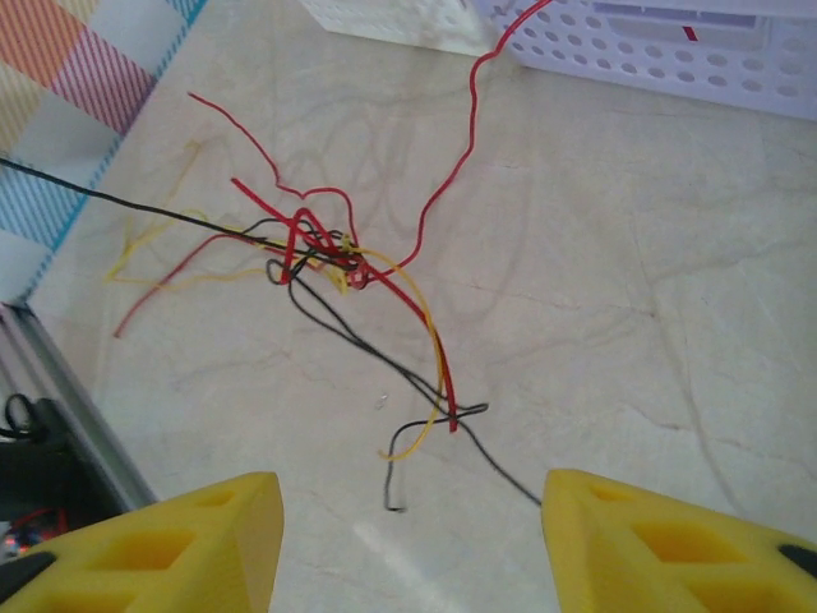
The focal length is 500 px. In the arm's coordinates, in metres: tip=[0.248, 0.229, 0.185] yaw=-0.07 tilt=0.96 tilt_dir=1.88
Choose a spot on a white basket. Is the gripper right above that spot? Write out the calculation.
White basket: at (749, 60)
Spot straight below the gripper: (583, 509)
Offset right in the picture ≈ 0.105 m
Offset up in the picture ≈ 0.177 m
Picture right, in the arm's axes = (cos(yaw), sin(yaw)) = (cos(-0.07), sin(-0.07)) = (0.998, -0.070)
Picture up, in the arm's axes = (-sin(yaw), cos(yaw)) = (0.070, 0.998)
Move = offset right · picture right + offset up · picture up = 0.105 · (0.998, -0.070) + 0.177 · (0.070, 0.998) = (0.117, 0.169) m
Goal = tip + move = (0.248, 0.229) + (0.117, 0.169) = (0.365, 0.398) m
Length of the move = √(0.117² + 0.169²) = 0.206 m
Lined up (within 0.02 m)? 0.206 ≥ 0.02, so no
